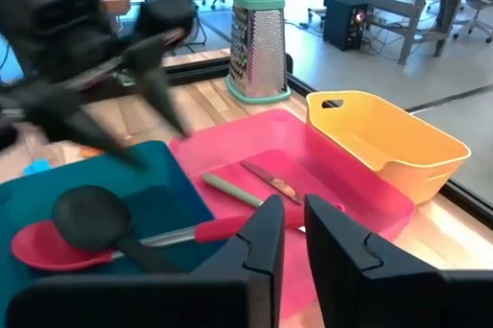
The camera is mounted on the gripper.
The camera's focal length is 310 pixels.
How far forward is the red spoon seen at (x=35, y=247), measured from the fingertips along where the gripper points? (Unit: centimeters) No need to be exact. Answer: ~16 cm
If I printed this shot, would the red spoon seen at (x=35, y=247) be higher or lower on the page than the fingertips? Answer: Lower
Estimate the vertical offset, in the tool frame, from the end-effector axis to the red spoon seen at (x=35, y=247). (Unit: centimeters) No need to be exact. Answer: 14 cm down
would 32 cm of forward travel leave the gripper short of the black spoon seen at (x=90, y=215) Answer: No
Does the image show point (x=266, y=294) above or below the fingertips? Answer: Below
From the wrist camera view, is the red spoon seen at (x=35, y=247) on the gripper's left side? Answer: Yes
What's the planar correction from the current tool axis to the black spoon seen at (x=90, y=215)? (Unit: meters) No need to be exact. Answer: 0.20 m left, 0.12 m down
